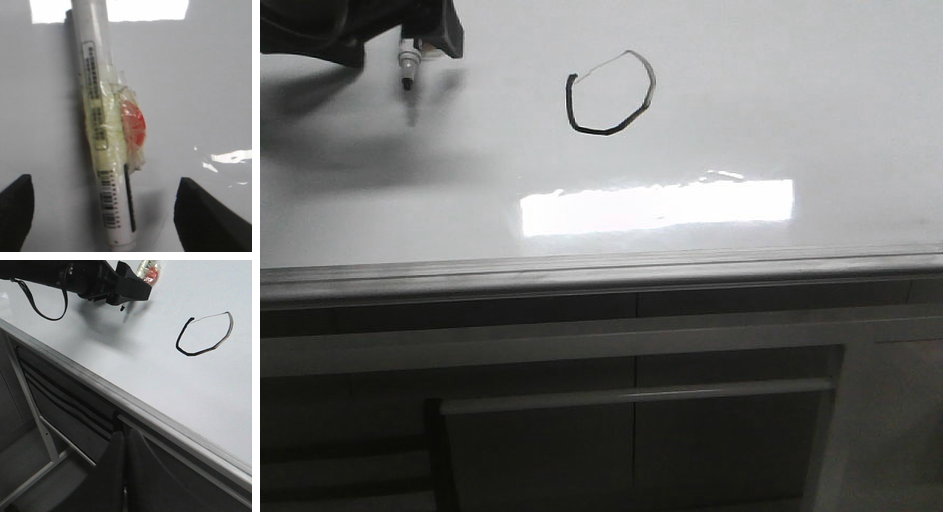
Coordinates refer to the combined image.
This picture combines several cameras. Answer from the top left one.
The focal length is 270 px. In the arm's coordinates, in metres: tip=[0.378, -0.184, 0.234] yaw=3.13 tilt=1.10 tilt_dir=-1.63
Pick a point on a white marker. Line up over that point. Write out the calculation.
White marker: pixel (100, 135)
Spot straight below the gripper: (105, 194)
Error right in the image ~ -0.005 m
Error up in the image ~ 0.017 m
Image right, in the arm's axes = (cos(yaw), sin(yaw)) = (cos(3.13), sin(3.13)) = (-1.000, 0.012)
Image up, in the arm's axes = (-sin(yaw), cos(yaw)) = (-0.012, -1.000)
Move = error right * image right + error up * image up = -0.005 * (-1.000, 0.012) + 0.017 * (-0.012, -1.000) = (0.005, -0.017) m
Goal = tip + move = (0.378, -0.184) + (0.005, -0.017) = (0.383, -0.201) m
Length of the move = sqrt(0.005**2 + (-0.017)**2) = 0.018 m
Lined up before moving (within 0.02 m)? 0.018 < 0.02, so yes
